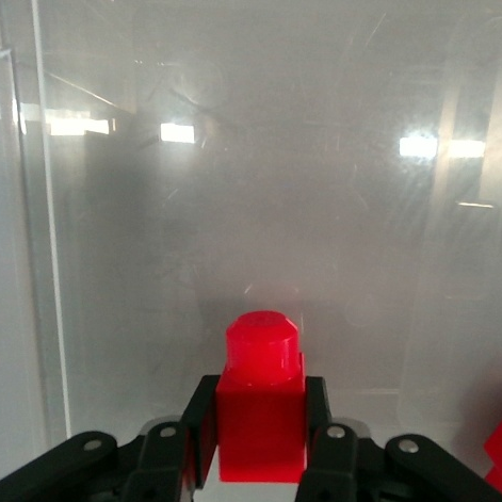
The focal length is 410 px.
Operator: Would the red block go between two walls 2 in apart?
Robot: yep
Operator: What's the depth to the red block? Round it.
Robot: roughly 6 in
